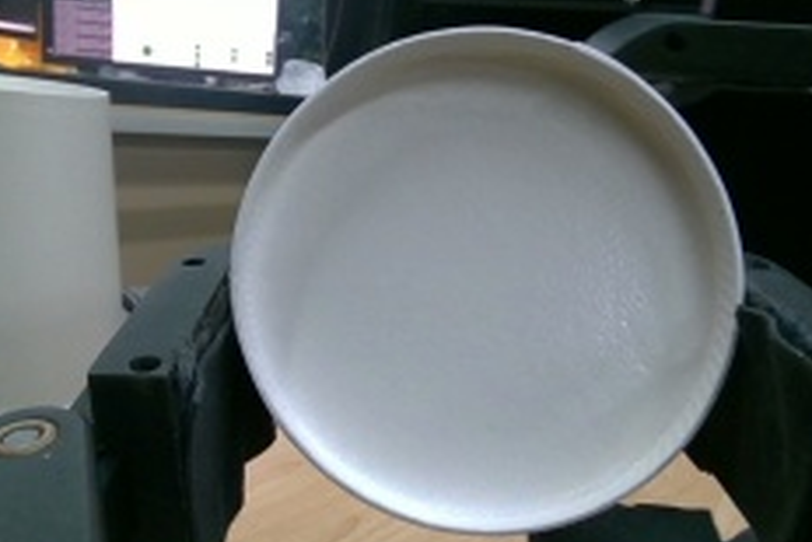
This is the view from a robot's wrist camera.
Hey, how wide's the cup? Reply in plain English. A gripper closing on the cup needs an opening of about 2.2 in.
Work out how far the cup is from the camera's viewpoint. Reply in plain English. Judging by eye, the cup is 3.5 in from the camera.
